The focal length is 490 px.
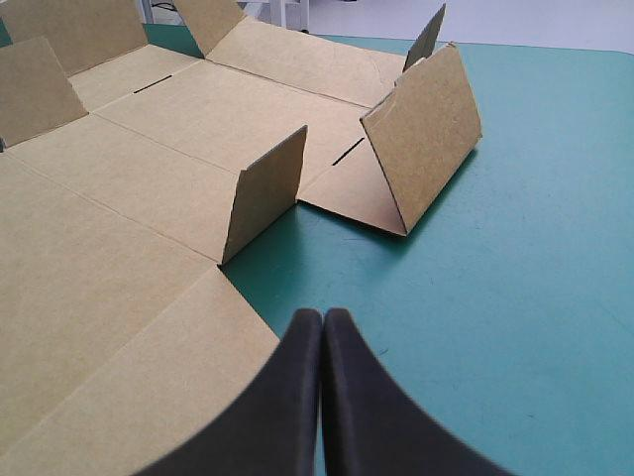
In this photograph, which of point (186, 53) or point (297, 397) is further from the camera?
point (186, 53)

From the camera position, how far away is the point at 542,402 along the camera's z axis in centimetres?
28.6

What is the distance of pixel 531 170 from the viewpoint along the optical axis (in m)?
0.464

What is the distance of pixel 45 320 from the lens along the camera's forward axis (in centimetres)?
32.1

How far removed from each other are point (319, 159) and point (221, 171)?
94 millimetres

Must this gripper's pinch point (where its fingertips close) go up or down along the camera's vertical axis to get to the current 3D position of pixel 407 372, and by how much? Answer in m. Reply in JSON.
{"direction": "down", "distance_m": 0.063}

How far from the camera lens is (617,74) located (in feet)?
2.070

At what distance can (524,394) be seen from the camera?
289 mm

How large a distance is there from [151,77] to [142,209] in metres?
0.255

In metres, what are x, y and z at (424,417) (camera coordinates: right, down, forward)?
(0.017, 0.031, 0.075)

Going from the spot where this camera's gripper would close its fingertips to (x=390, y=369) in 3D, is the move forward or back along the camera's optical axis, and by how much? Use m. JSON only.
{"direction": "forward", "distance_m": 0.177}

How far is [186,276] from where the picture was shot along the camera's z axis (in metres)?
0.354

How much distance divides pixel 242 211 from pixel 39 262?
6.16 inches

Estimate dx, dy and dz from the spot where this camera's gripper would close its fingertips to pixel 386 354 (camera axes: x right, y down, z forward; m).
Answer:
(0.043, 0.055, 0.185)

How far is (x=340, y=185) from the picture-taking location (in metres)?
0.440

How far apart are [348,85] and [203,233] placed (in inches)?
11.57

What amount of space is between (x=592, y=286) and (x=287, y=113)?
1.105 feet

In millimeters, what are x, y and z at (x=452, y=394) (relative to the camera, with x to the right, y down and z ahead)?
(80, 105, 288)

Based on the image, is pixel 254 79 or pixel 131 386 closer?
pixel 131 386

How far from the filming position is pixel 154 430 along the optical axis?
268 mm

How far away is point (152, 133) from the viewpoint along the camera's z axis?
0.502 metres

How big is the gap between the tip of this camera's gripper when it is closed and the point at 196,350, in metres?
0.205

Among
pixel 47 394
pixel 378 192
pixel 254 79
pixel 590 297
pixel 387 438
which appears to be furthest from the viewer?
pixel 254 79

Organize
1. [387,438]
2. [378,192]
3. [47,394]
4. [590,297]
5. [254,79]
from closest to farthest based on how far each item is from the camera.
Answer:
[387,438] → [47,394] → [590,297] → [378,192] → [254,79]

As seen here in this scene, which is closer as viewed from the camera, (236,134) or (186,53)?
(236,134)

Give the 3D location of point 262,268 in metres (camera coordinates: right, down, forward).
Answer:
(-0.040, 0.039, 0.362)
